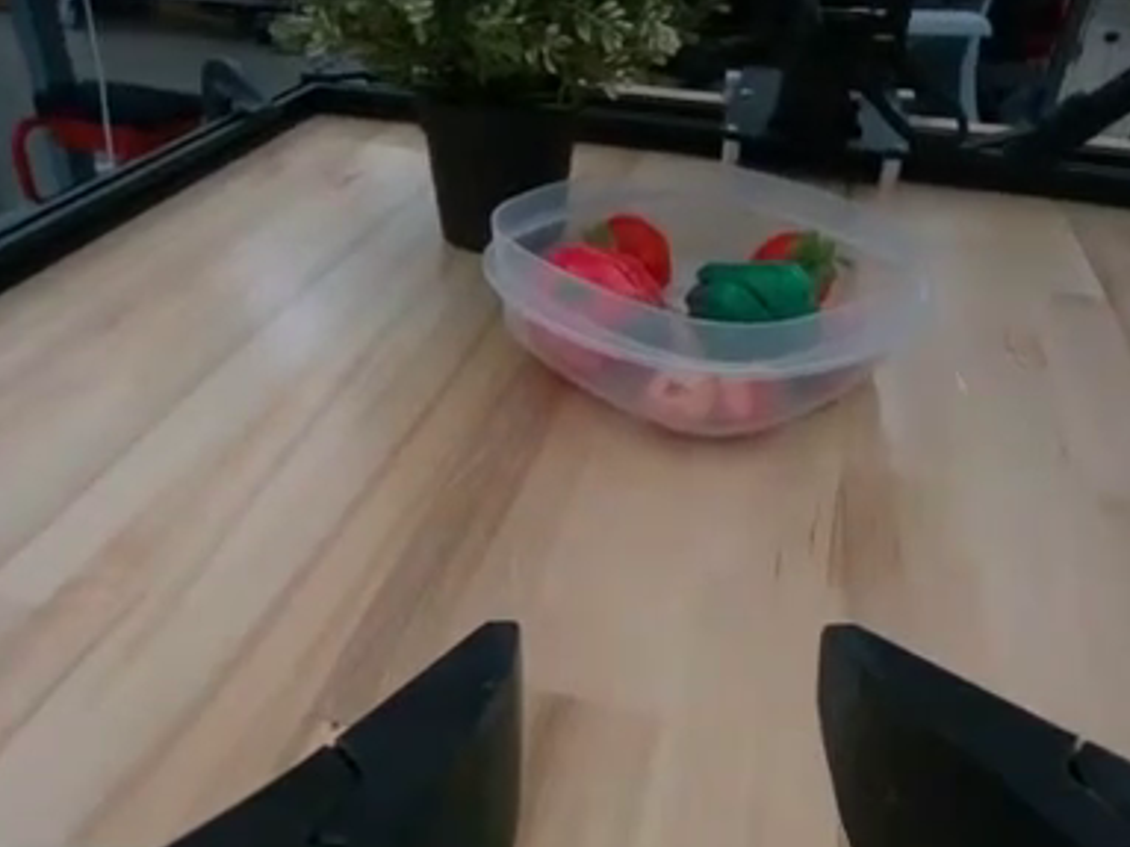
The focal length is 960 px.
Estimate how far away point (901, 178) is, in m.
0.65
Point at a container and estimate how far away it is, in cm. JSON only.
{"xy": [718, 379], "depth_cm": 34.1}
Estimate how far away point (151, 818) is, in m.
0.22
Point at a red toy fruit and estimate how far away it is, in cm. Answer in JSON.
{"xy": [803, 240], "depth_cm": 43.0}
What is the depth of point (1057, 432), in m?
0.39
